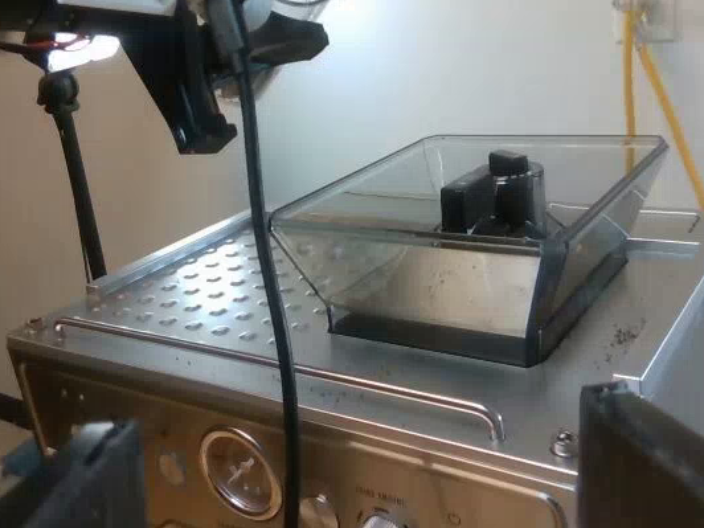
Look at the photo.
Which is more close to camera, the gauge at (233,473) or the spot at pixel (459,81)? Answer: The gauge at (233,473), it seems.
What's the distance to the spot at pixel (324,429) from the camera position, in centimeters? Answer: Its depth is about 30.5 cm.
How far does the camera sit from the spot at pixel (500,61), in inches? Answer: Roughly 44.6 in from the viewpoint.
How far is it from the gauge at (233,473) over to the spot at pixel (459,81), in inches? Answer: approx 36.3 in
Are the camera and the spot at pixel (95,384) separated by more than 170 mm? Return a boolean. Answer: True
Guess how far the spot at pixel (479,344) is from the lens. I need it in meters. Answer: Approximately 0.326 m.
